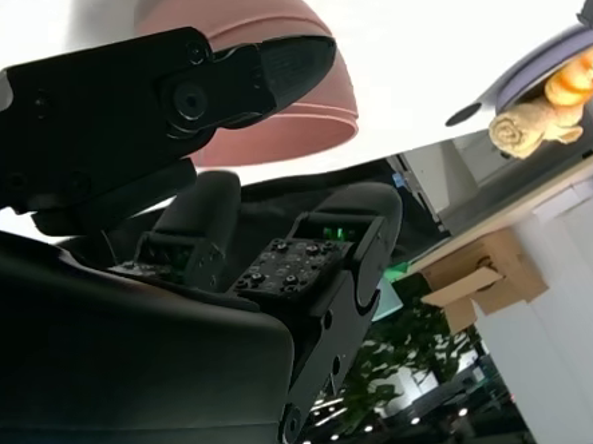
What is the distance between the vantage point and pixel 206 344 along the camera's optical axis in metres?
0.075

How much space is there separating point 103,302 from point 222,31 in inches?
7.84

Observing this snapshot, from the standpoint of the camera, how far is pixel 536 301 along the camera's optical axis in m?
2.303

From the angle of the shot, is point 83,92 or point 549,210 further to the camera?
point 549,210

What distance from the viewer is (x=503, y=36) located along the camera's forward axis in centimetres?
56.1

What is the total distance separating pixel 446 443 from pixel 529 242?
9.738ft

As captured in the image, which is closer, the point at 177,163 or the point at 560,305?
the point at 177,163

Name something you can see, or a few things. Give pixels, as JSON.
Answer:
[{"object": "bowls", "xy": [279, 137]}]

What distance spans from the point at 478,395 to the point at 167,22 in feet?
15.617

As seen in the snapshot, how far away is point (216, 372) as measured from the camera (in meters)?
0.077

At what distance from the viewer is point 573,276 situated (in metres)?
2.160

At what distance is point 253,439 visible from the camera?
8.6cm

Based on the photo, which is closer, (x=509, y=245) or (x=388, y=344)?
(x=509, y=245)

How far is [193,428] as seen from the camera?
7.5 cm

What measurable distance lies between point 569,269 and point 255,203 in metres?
1.671

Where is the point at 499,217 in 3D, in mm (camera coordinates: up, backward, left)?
(19, -2091, -814)

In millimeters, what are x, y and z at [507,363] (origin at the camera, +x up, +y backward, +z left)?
(-658, -2462, -987)

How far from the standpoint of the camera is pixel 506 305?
7.671ft
